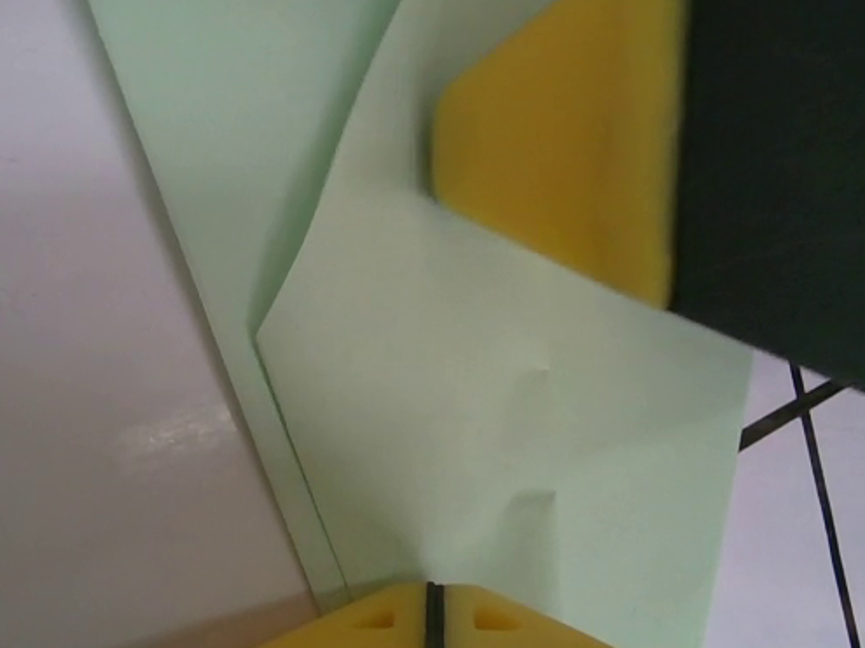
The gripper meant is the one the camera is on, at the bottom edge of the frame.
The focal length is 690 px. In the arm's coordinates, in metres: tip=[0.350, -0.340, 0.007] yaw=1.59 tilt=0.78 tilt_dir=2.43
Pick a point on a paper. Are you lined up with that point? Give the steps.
Paper: at (518, 430)
Going straight down, the gripper lands at: (417, 614)
Gap right in the image ~ 0.017 m
Gap up in the image ~ 0.026 m
Image right, in the arm's axes = (cos(yaw), sin(yaw)) = (cos(1.59), sin(1.59)) = (-0.019, 1.000)
Image up, in the arm's axes = (-sin(yaw), cos(yaw)) = (-1.000, -0.019)
Move = gap right * image right + gap up * image up = 0.017 * (-0.019, 1.000) + 0.026 * (-1.000, -0.019) = (-0.026, 0.017) m
Target = tip + move = (0.350, -0.340) + (-0.026, 0.017) = (0.324, -0.323) m
Length of the move = sqrt((-0.026)**2 + 0.017**2) = 0.031 m
Lined up (within 0.02 m)? 0.031 >= 0.02, so no
